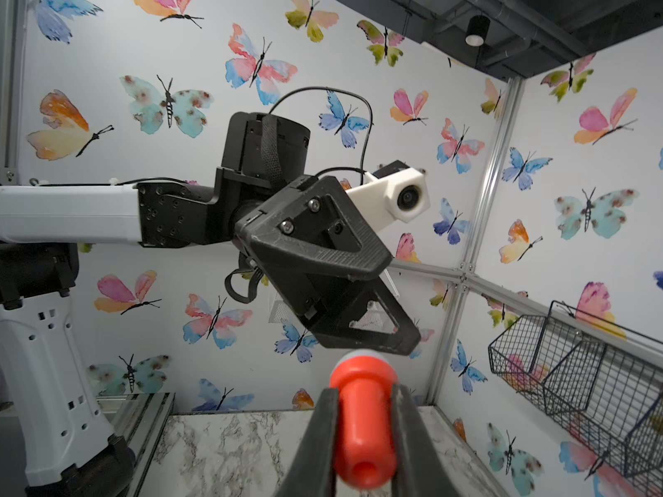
The surface at 259,235: how much farther than the red stamp near 363,413?
58 millimeters
The surface at 346,100: how much farther than the surface at 548,385?
143 millimeters
The surface at 94,296: how much farther than the surface at 332,330?
442 millimeters
